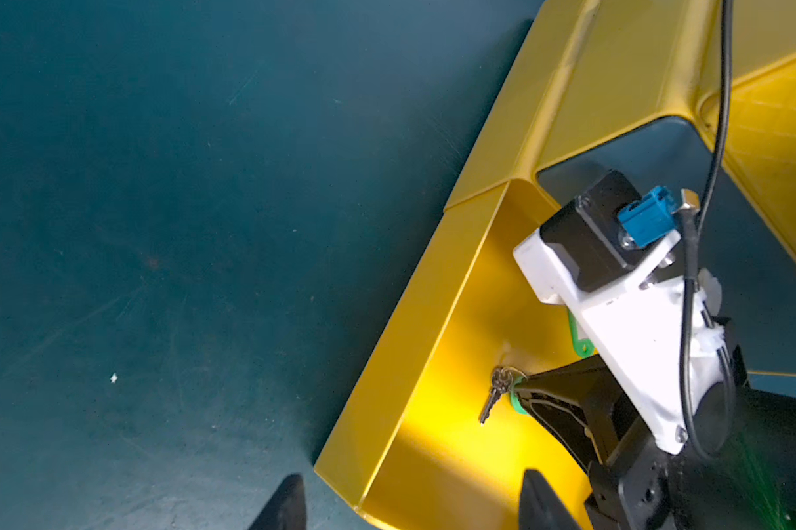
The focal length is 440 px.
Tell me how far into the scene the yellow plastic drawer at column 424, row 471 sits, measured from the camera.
9.1 inches
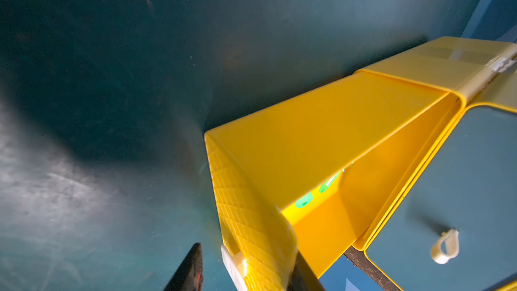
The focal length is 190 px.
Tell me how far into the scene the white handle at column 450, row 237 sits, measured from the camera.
5.6 inches
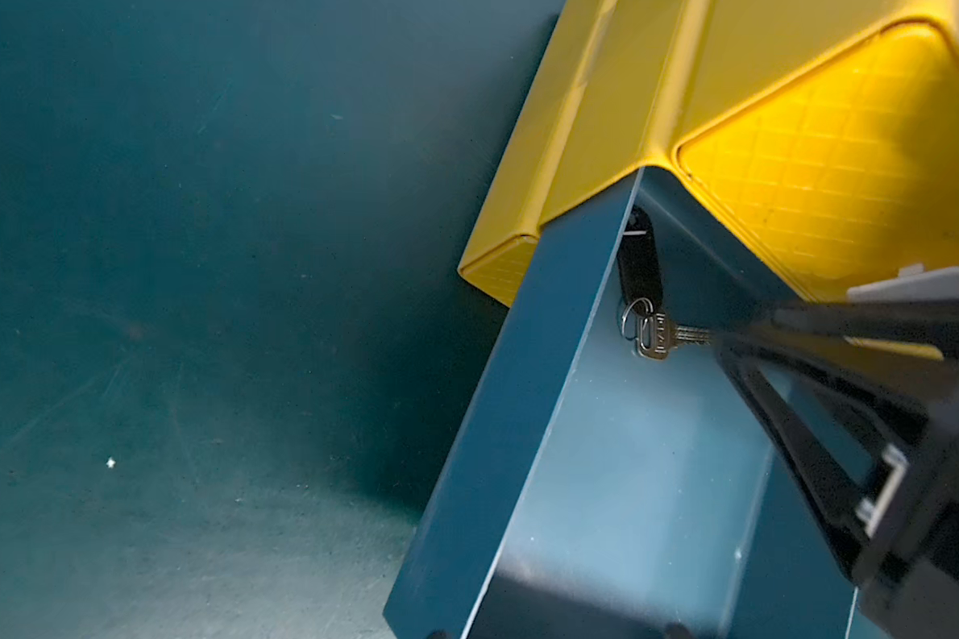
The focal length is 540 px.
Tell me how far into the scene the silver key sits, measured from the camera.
9.5 inches
